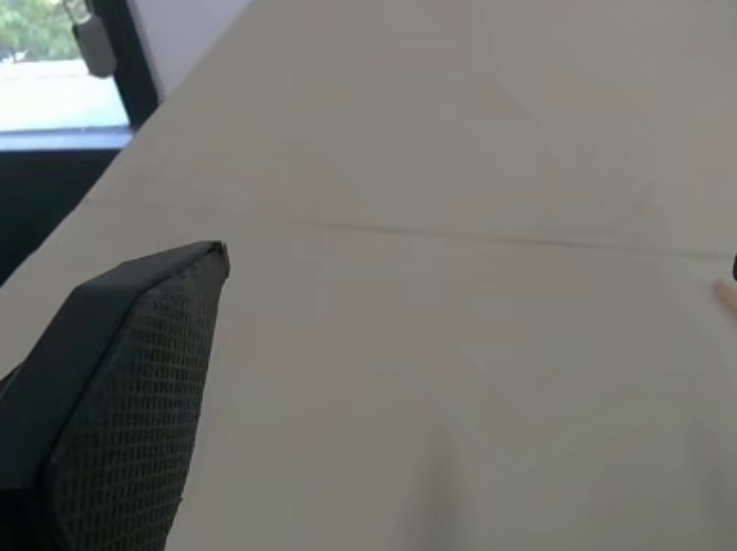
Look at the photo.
The surface at (540, 137) appears at a camera distance of 36cm.
Compared with the surface at (175, 413), the surface at (406, 512) is farther from the lens by 14cm.
The straight-line distance between the surface at (559, 218) and the surface at (406, 512) is 15cm.
The surface at (122, 455) appears at a camera distance of 7cm.
